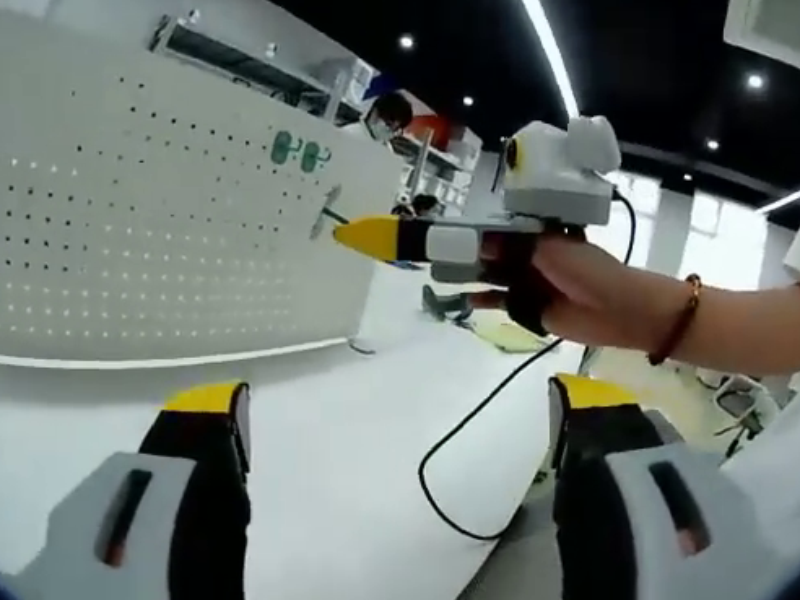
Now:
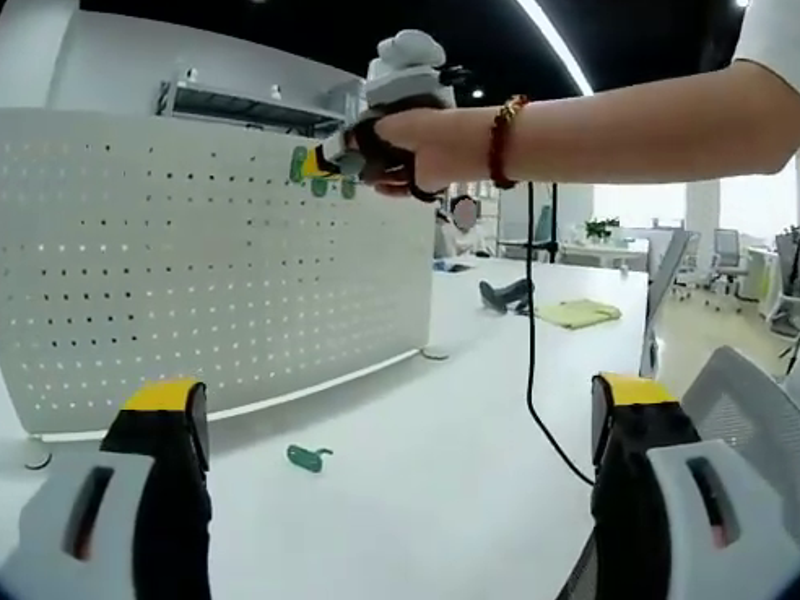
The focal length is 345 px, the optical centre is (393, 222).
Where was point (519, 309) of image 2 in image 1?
[458, 320]
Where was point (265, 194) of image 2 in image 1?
[241, 154]
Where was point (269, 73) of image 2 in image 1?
[268, 31]
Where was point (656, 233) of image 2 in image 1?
hidden
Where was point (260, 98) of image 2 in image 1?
[255, 54]
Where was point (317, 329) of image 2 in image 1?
[261, 297]
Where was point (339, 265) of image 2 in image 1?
[295, 239]
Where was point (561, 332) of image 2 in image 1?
[494, 352]
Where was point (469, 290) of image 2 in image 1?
[410, 290]
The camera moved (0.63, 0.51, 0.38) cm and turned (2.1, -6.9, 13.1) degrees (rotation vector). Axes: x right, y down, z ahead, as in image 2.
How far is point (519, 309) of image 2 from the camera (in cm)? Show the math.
Match in image 1: (458, 320)
Lens distortion: too large to triangulate
Depth ≈ 94.4 cm
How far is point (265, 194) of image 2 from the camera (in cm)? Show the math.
Match in image 1: (241, 154)
Lens distortion: too large to triangulate
Depth ≈ 40.9 cm
